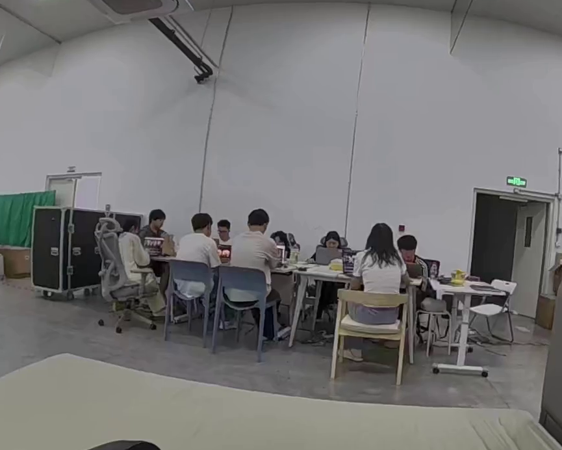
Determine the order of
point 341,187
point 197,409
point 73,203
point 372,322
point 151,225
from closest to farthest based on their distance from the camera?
1. point 197,409
2. point 372,322
3. point 151,225
4. point 341,187
5. point 73,203

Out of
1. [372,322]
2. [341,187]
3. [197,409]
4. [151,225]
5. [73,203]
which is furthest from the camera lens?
[73,203]

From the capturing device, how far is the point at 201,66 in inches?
242.35

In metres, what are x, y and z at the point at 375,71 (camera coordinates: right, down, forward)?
(1.506, -2.717, 6.023)

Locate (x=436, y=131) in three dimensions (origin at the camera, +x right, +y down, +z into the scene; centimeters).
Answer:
(251.9, -162.5, 571.3)

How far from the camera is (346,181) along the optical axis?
19.720 feet

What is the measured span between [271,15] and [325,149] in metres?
3.010

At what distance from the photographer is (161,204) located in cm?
682.5

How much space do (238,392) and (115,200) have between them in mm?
6725

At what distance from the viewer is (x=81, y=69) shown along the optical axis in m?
7.596

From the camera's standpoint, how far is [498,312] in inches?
146.24

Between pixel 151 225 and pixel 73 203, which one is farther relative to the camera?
pixel 73 203

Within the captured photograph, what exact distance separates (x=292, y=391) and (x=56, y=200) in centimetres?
747.9

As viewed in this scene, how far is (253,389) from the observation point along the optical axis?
2461 millimetres

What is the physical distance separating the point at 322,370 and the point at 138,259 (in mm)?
2393

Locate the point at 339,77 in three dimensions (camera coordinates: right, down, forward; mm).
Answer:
(907, -2597, 6162)

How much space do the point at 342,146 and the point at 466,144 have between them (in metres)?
2.105

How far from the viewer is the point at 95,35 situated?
7595 mm

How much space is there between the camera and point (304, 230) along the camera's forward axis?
612.7 centimetres

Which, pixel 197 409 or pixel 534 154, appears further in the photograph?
pixel 534 154

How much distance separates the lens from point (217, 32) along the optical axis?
6800 mm

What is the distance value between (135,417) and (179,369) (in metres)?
1.868
